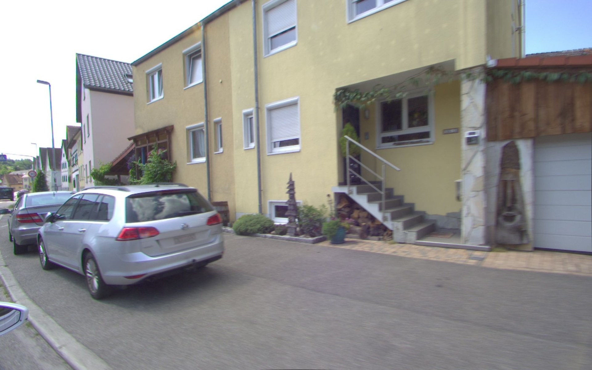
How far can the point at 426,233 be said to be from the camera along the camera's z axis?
6.77m

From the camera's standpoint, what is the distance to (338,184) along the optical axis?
24.2ft

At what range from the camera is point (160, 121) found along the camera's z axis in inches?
501

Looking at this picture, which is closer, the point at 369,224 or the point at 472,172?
the point at 472,172

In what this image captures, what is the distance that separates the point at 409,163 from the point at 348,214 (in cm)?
204

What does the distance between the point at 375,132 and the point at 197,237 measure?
5.80 metres

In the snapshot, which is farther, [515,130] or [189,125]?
[189,125]

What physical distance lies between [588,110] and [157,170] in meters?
12.3

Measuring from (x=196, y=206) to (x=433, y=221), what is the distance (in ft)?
18.5

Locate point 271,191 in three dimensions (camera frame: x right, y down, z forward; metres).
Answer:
(-0.74, 0.01, 8.82)

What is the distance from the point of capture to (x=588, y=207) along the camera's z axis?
16.7ft

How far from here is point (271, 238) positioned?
7.52 m

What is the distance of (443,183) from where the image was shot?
283 inches

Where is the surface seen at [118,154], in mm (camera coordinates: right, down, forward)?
(-10742, -2083, 18247)

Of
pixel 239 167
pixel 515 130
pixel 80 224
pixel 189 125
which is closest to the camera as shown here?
pixel 80 224

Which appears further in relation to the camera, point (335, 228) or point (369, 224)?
point (369, 224)

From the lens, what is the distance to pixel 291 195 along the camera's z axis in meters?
7.36

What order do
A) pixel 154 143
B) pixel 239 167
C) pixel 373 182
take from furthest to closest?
pixel 154 143, pixel 239 167, pixel 373 182

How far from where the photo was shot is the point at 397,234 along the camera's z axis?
6.48 metres

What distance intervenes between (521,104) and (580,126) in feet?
2.94

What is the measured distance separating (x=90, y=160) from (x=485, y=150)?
22335mm

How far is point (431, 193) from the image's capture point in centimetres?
737

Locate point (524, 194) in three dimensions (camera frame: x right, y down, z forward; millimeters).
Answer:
(4086, 57, 5411)
